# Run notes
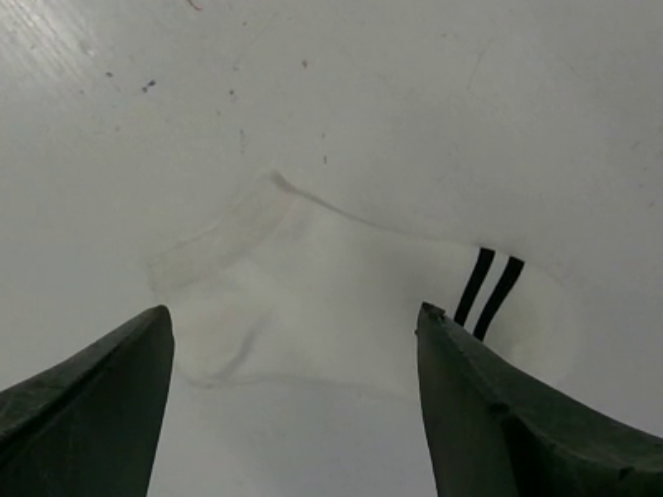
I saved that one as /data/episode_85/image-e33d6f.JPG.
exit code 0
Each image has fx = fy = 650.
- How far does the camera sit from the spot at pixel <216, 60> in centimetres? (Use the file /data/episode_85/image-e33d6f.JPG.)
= 25.8
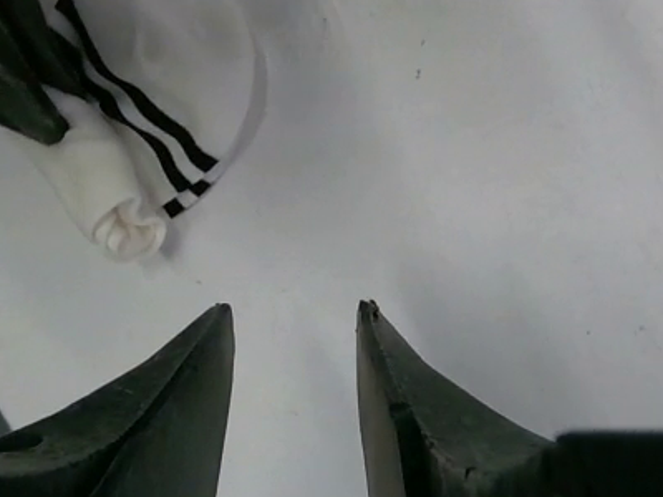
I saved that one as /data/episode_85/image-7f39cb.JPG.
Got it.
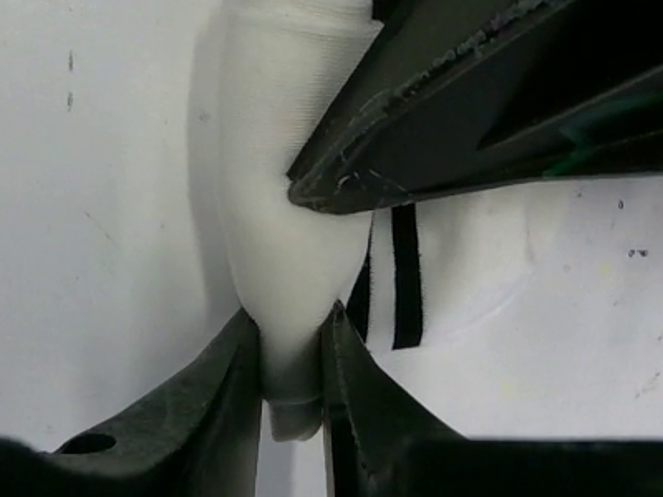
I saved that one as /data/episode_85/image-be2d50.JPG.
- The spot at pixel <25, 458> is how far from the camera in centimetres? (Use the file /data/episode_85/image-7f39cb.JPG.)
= 6.7
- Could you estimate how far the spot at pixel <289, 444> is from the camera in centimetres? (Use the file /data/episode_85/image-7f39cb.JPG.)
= 25.8
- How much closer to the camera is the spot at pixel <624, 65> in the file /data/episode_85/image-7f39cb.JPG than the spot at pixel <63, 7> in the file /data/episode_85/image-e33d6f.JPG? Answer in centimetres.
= 4.0
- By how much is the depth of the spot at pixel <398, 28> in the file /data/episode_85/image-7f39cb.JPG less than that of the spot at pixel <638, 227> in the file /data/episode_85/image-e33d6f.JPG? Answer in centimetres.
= 7.6
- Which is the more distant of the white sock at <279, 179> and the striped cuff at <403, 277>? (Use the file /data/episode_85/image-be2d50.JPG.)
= striped cuff
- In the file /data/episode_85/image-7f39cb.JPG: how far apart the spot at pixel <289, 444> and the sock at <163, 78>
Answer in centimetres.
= 14.8
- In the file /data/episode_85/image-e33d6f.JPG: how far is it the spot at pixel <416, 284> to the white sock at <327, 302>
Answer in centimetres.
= 4.0
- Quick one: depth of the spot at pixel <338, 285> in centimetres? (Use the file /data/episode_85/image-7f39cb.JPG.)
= 23.9
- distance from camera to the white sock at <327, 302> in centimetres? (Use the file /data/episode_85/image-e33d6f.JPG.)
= 29.1
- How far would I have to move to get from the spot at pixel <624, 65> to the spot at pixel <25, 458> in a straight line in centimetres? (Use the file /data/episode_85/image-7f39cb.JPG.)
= 20.4
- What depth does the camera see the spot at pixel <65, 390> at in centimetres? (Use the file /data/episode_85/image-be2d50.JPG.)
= 15.0
